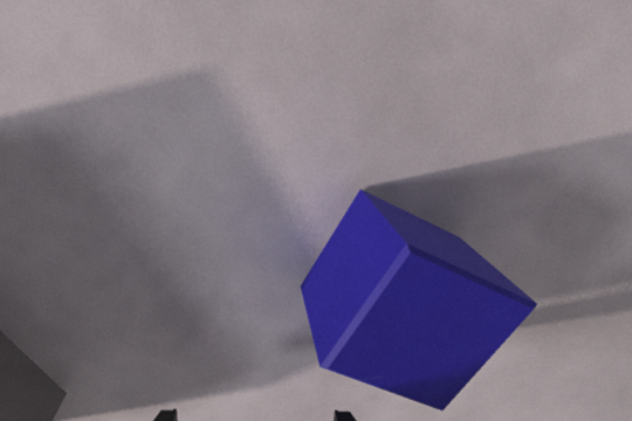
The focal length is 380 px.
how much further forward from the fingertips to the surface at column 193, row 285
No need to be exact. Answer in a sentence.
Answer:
The approach-axis offset between the TCP and the surface at column 193, row 285 is 1 inch.
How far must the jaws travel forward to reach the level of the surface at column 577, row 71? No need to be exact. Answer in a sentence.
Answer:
The fingertips would draw level with the surface at column 577, row 71 after a forward move of 1 inch.
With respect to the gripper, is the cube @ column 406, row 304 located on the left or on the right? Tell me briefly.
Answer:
The cube @ column 406, row 304 lies to the gripper's right.
